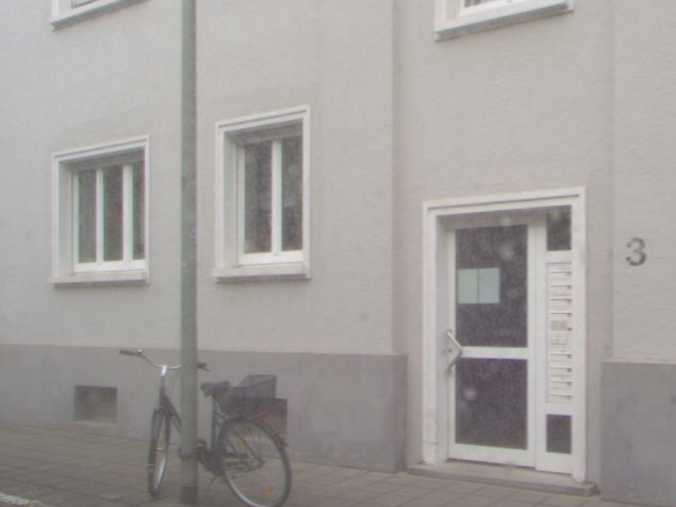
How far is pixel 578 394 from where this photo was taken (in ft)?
19.6

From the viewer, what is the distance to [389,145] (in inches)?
281

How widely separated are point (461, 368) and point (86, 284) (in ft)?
16.7

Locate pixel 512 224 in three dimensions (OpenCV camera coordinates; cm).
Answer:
(152, -24, 667)

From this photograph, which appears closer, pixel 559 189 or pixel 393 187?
pixel 559 189

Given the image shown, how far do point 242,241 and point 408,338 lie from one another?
2394mm

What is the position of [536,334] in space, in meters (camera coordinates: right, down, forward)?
(1.69, 0.66, 6.44)

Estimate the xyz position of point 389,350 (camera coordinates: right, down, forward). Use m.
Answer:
(0.48, 0.85, 7.02)

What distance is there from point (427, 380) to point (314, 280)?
59.9 inches

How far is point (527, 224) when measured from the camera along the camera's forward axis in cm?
656

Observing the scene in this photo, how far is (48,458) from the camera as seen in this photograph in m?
8.05

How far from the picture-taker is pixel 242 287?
8236mm

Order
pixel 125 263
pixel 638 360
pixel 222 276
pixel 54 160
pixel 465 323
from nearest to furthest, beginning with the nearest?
pixel 638 360 → pixel 465 323 → pixel 222 276 → pixel 125 263 → pixel 54 160

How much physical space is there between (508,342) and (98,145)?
5743mm

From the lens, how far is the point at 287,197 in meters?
8.37

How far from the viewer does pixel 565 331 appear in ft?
20.5

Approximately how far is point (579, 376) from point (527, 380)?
57 centimetres

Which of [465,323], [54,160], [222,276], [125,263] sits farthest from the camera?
[54,160]

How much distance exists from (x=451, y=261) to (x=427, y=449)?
1.64m

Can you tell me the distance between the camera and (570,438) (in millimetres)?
6130

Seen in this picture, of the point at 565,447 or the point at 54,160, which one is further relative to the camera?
the point at 54,160

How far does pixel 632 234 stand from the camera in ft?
18.5

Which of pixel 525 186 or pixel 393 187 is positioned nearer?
pixel 525 186
